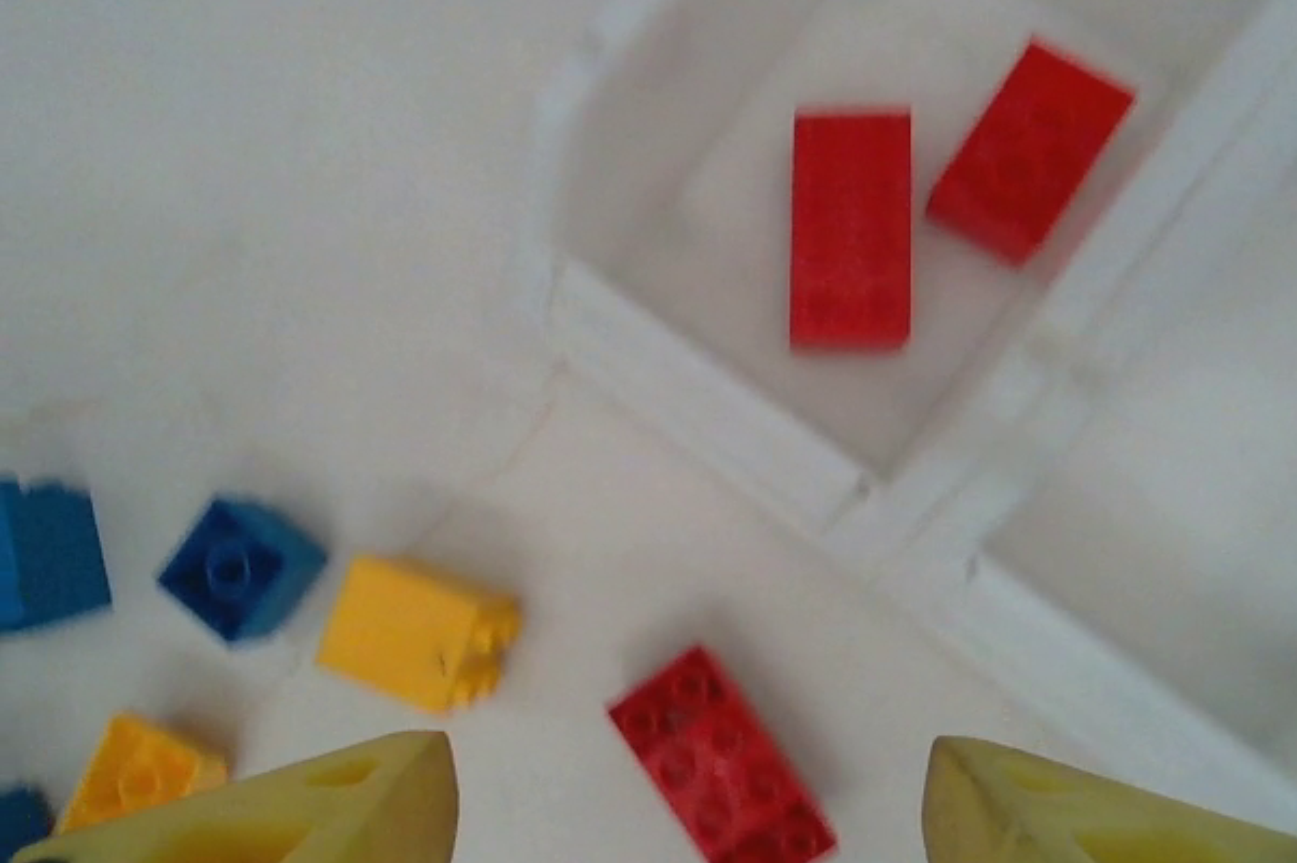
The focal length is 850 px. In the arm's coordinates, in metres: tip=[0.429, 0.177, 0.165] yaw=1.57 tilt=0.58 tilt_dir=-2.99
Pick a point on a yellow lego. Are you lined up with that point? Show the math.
Yellow lego: pixel (415, 633)
Spot straight below the gripper: (743, 646)
Gap right in the picture ≈ -0.084 m
Gap up in the picture ≈ 0.005 m
Picture right, in the arm's axes = (cos(yaw), sin(yaw)) = (cos(1.57), sin(1.57)) = (0.001, 1.000)
Picture up, in the arm's axes = (-sin(yaw), cos(yaw)) = (-1.000, 0.001)
Move = gap right × picture right + gap up × picture up = -0.084 × (0.001, 1.000) + 0.005 × (-1.000, 0.001) = (-0.005, -0.084) m
Target = tip + move = (0.429, 0.177) + (-0.005, -0.084) = (0.424, 0.093) m
Length of the move = √((-0.005)² + (-0.084)²) = 0.084 m
Lined up (within 0.02 m)? 0.084 ≥ 0.02, so no
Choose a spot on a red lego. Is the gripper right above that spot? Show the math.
Red lego: pixel (1004, 190)
Spot straight below the gripper: (743, 646)
Gap right in the picture ≈ 0.068 m
Gap up in the picture ≈ 0.118 m
Picture right, in the arm's axes = (cos(yaw), sin(yaw)) = (cos(1.57), sin(1.57)) = (0.001, 1.000)
Picture up, in the arm's axes = (-sin(yaw), cos(yaw)) = (-1.000, 0.001)
Move = gap right × picture right + gap up × picture up = 0.068 × (0.001, 1.000) + 0.118 × (-1.000, 0.001) = (-0.118, 0.068) m
Target = tip + move = (0.429, 0.177) + (-0.118, 0.068) = (0.311, 0.245) m
Length of the move = √((-0.118)² + 0.068²) = 0.136 m
Lined up (within 0.02 m)? 0.136 ≥ 0.02, so no
